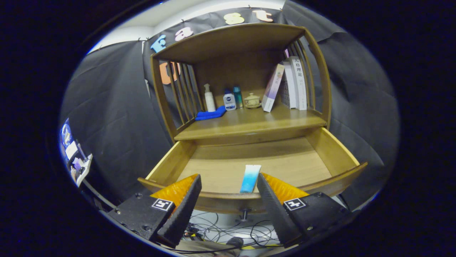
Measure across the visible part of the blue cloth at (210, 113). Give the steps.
Real size ≈ 15.9 cm
Opposite edges: (195, 118), (225, 110)
Apparent size = sqrt((225 - 195)^2 + (118 - 110)^2) = 31 px
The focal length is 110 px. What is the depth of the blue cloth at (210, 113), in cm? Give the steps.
Depth = focal length * real size / apparent size = 110 * 15.9 / 31 = 56.4 cm
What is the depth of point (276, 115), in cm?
40.9
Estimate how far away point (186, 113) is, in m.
0.50
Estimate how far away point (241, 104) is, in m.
0.63
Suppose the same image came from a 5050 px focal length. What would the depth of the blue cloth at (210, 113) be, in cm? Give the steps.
Depth = focal length * real size / apparent size = 5050 * 15.9 / 31 = 2590.2 cm
